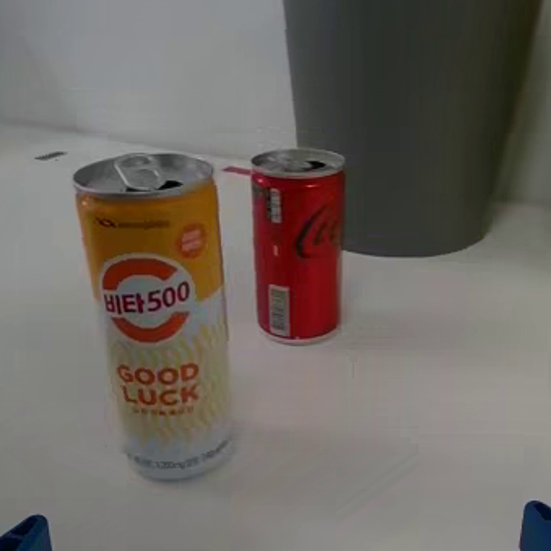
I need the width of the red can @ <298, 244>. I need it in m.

approx. 0.050 m

